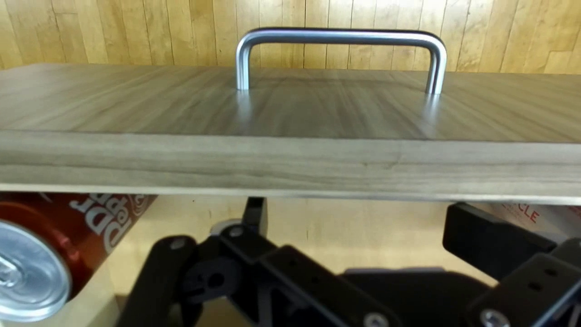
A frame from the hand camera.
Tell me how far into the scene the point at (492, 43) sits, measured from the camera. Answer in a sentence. I'd estimate 84.6cm.
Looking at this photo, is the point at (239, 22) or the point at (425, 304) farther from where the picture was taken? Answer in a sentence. The point at (239, 22) is farther.
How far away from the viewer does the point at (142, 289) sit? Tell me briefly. 9.0cm from the camera.
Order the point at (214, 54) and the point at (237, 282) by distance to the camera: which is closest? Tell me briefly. The point at (237, 282), it seems.
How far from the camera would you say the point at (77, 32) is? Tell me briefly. Looks like 85.4cm.
